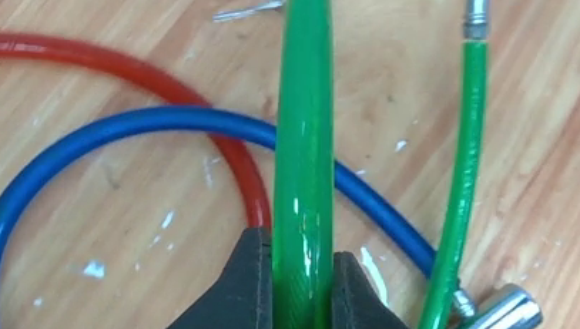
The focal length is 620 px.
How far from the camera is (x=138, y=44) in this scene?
0.326 metres

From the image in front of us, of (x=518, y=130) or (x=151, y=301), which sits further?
(x=518, y=130)

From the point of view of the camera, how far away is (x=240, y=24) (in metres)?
0.334

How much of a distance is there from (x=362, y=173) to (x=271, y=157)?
0.156 ft

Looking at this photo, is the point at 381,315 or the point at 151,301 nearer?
the point at 381,315

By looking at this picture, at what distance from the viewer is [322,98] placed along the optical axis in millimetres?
129

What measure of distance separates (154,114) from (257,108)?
0.055 metres

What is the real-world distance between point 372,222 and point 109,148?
0.450 ft

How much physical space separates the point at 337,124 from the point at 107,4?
13.7 cm

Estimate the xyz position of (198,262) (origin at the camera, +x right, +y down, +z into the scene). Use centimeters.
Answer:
(-4.4, 4.8, 29.9)

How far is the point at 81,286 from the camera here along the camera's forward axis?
0.959 ft

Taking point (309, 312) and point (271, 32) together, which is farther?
point (271, 32)

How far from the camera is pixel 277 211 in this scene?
120mm

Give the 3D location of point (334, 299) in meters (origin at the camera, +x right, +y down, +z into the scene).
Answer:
(0.008, 0.024, 0.108)

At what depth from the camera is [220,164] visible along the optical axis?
1.027ft

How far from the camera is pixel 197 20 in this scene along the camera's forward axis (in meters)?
0.333

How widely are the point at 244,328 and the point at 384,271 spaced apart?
0.725 feet

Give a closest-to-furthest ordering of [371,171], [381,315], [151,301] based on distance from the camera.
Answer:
[381,315] → [151,301] → [371,171]

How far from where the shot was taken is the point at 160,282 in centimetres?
29.6

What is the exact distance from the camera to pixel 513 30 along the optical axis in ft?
1.135

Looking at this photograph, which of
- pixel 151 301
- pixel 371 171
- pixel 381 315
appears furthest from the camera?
pixel 371 171

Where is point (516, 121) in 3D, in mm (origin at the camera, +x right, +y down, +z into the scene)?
(124, -23, 332)

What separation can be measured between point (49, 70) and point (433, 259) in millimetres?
215
